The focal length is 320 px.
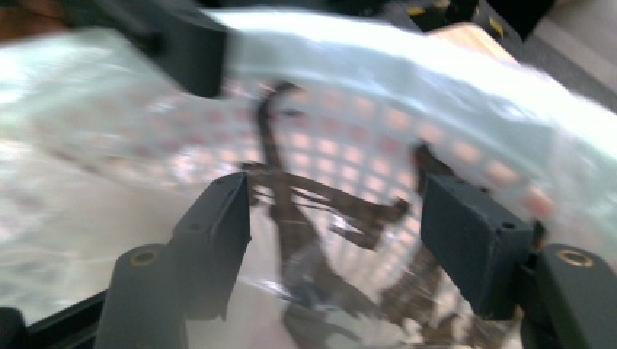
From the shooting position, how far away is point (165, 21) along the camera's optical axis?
0.09 m

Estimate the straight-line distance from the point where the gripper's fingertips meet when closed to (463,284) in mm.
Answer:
48

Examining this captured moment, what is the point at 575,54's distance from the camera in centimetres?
135.4

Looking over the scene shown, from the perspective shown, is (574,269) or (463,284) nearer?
(574,269)

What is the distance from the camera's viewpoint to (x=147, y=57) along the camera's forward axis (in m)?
0.10

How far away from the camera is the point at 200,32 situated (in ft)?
0.28

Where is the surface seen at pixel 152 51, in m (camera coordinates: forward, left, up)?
(0.097, 0.048, 0.038)

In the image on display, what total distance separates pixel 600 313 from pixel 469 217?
0.03 metres

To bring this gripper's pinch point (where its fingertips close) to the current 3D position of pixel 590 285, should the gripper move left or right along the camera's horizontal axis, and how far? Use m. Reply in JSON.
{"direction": "right", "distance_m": 0.040}

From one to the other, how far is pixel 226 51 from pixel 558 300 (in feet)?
0.31

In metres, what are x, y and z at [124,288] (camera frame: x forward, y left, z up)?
(0.055, 0.032, -0.020)

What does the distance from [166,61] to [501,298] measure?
0.369 feet

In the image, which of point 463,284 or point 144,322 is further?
point 463,284

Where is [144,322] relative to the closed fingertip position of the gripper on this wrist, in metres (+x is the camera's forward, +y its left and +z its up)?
(-0.064, 0.034, -0.015)

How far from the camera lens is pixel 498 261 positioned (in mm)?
71

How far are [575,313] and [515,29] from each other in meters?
1.60

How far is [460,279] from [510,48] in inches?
65.92

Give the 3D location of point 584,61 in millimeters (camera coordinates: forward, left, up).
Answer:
(1329, -1174, 480)

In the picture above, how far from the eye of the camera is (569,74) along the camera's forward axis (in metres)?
1.30

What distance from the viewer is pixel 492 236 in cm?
7.0

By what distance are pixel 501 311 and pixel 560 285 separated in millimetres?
23

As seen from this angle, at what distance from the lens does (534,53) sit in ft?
4.50

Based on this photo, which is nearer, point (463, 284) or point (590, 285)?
point (590, 285)

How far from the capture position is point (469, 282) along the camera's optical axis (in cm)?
8.0
